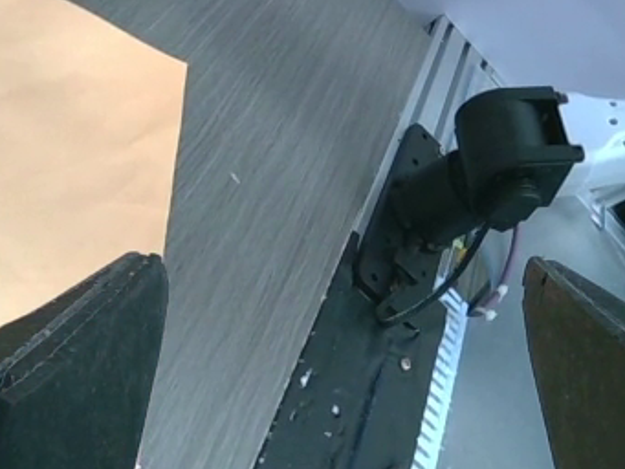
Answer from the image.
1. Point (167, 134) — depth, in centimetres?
45.1
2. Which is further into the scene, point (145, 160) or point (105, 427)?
point (145, 160)
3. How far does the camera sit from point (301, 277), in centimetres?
48.5
